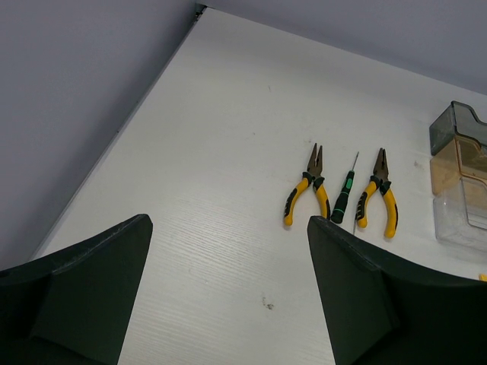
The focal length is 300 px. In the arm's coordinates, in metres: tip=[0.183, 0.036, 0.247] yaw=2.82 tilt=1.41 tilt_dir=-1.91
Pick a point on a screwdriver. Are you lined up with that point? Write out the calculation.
Screwdriver: at (340, 204)
Where the gripper would land if it went straight down: (210, 302)
Offset right in the image ≈ 0.182 m
Offset up in the image ≈ 0.138 m
Image right, in the arm's axes = (cos(yaw), sin(yaw)) = (cos(2.82), sin(2.82)) = (-0.949, 0.316)
Image up, in the arm's axes = (-sin(yaw), cos(yaw)) = (-0.316, -0.949)
Move = offset right * image right + offset up * image up = 0.182 * (-0.949, 0.316) + 0.138 * (-0.316, -0.949) = (-0.216, -0.073) m
Goal = tip + move = (0.183, 0.036) + (-0.216, -0.073) = (-0.033, -0.037) m
Distance to move = sqrt((-0.216)^2 + (-0.073)^2) = 0.228 m
Lined up (within 0.02 m)? 0.228 >= 0.02, so no
